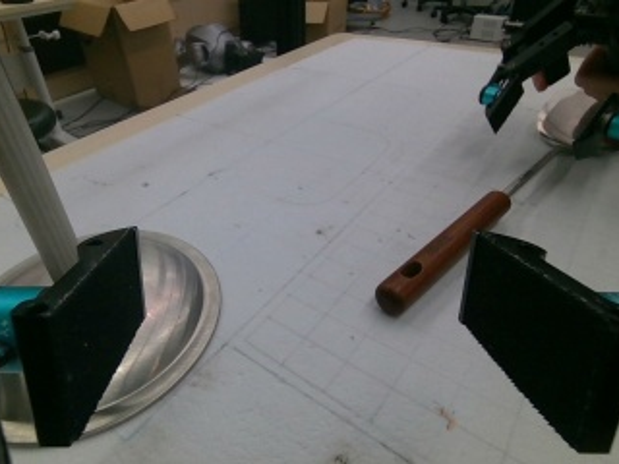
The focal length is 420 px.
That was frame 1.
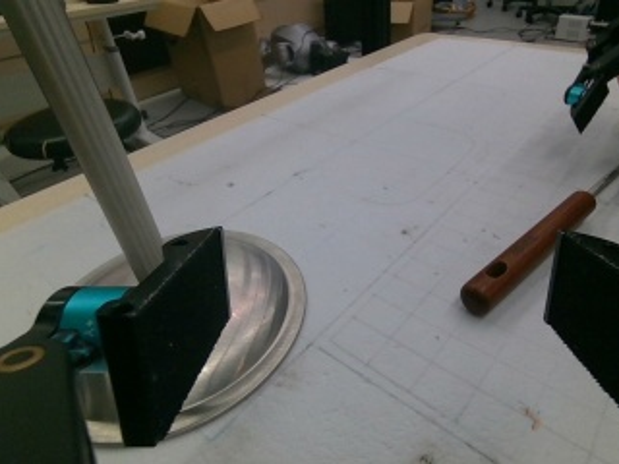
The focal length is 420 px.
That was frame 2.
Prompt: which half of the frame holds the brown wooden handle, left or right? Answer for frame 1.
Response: right

